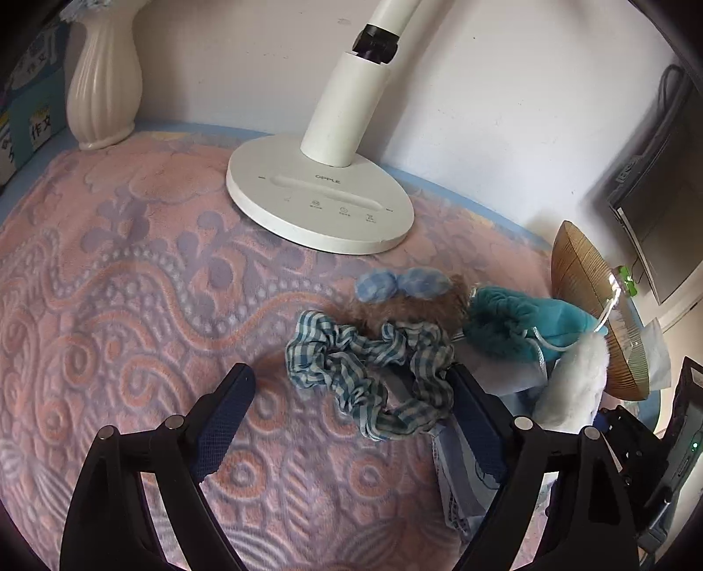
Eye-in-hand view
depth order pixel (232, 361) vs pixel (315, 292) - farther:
Pixel (315, 292).
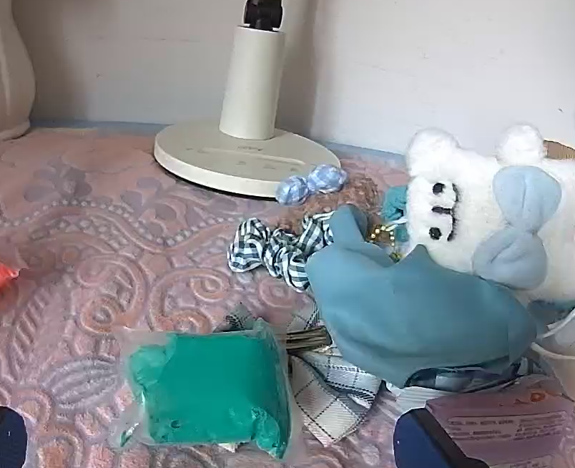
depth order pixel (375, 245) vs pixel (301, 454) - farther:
Pixel (375, 245).
